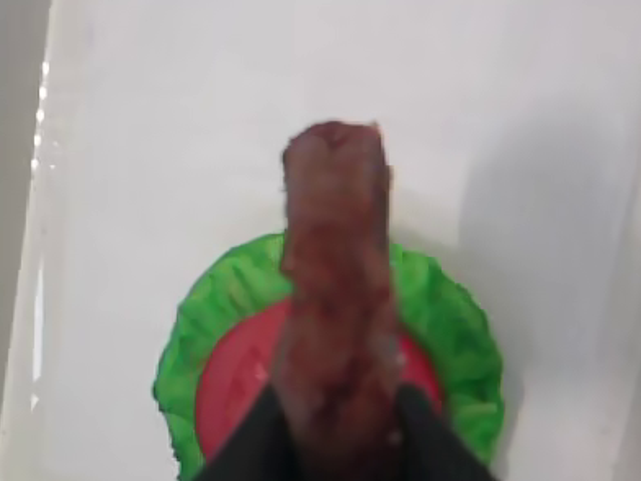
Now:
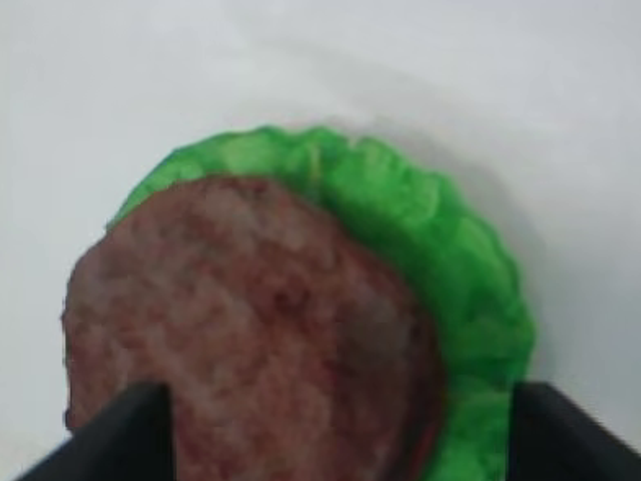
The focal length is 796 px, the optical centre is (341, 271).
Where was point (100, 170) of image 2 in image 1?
[163, 269]
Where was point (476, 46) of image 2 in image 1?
[442, 165]
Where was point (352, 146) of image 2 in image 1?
hidden
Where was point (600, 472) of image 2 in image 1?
on the gripper
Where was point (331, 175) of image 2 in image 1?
hidden
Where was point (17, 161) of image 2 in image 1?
[94, 266]
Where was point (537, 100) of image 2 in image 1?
[486, 199]
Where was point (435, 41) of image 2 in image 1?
[413, 163]
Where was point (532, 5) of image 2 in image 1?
[477, 137]
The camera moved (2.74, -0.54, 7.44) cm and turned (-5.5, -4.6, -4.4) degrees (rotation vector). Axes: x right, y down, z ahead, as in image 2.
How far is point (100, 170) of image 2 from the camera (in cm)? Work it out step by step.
Match in image 1: (163, 269)
Lens distortion: small
With the camera's turn undone = (163, 269) rotated by (5.5, 4.6, 4.4) degrees = (232, 182)
Parallax in x = 232 − 100 = 132 px
Pixels from centre = 232 − 341 = -109 px
Depth = (focal length × move right − pixels from centre × move ahead) / parallax = (796 × 2.74 − (-109) × 7.44) / 132 = (2181.04 − (-810.96)) / 132 = 2992 / 132 = 22.7 cm
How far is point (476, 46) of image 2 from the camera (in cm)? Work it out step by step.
Match in image 1: (442, 165)
Lens distortion: small
With the camera's turn undone = (442, 165) rotated by (5.5, 4.6, 4.4) degrees = (521, 95)
Parallax in y = 95 − 46 = 49 px
Pixels from centre = 95 − 271 = -176 px
Depth = (focal length × move down − pixels from centre × move ahead) / parallax = (796 × (-0.54) − (-176) × 7.44) / 49 = (-429.84 − (-1309.44)) / 49 = 879.6 / 49 = 18.0 cm
